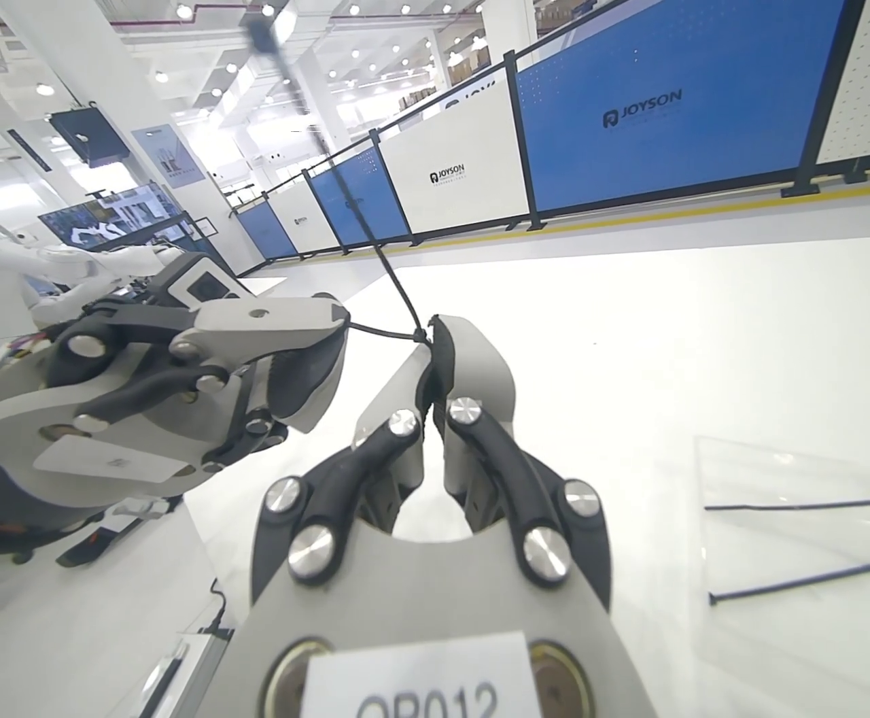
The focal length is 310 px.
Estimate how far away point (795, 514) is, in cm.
16.7
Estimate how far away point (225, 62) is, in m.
3.833
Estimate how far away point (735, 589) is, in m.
0.152
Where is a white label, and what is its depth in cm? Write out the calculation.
Position in the image: (481, 676)
Edges: (306, 675), (531, 675)
Apparent size = 531 - 306 = 225 px
Actual size ≈ 3.2 cm
Distance = focal length · actual size / apparent size = 310 · 3.2 / 225 = 4.4 cm
